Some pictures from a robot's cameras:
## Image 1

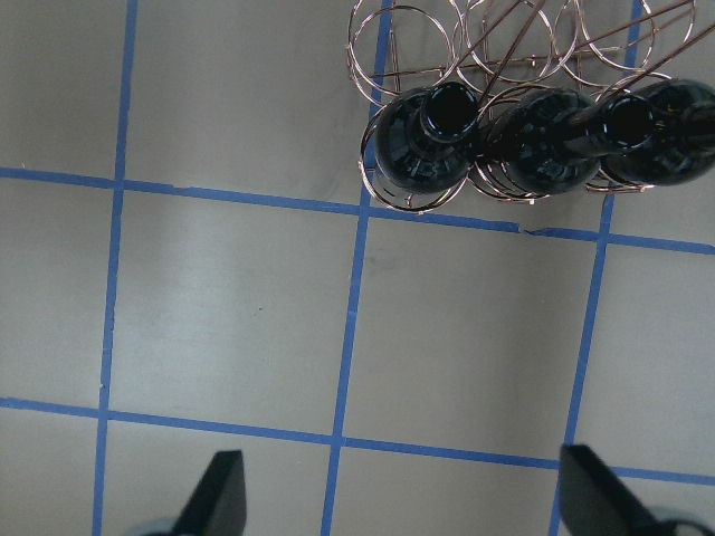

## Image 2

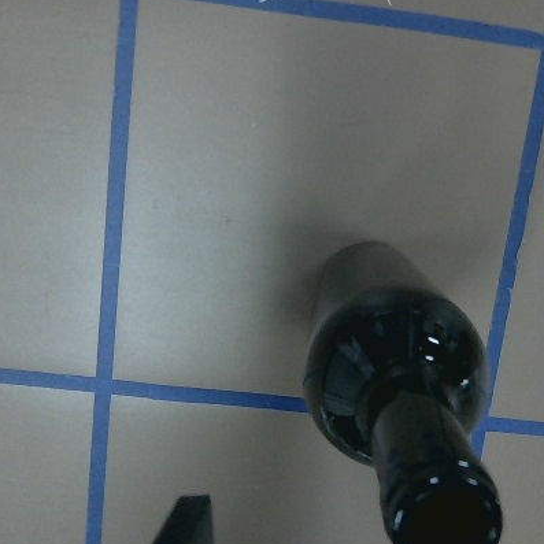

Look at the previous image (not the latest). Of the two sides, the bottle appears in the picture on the right.
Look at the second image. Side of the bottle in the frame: right.
